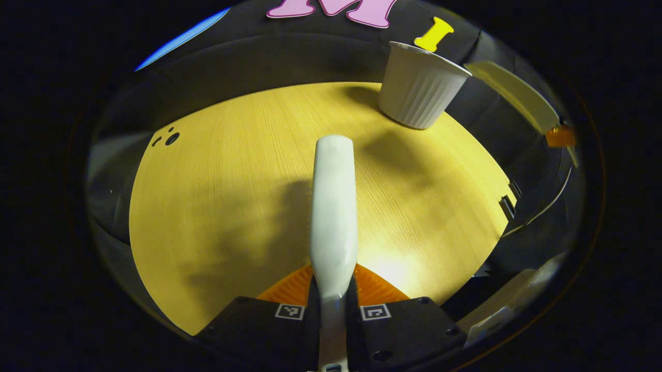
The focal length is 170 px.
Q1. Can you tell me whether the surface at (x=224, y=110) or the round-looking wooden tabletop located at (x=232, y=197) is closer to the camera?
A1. The round-looking wooden tabletop located at (x=232, y=197) is nearer.

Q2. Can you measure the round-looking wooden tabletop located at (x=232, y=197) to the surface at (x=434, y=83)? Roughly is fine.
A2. Somewhere around 43cm.

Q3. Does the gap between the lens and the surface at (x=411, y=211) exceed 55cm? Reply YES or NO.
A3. NO.

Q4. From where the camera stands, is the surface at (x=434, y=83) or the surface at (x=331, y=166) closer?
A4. The surface at (x=331, y=166) is closer to the camera.

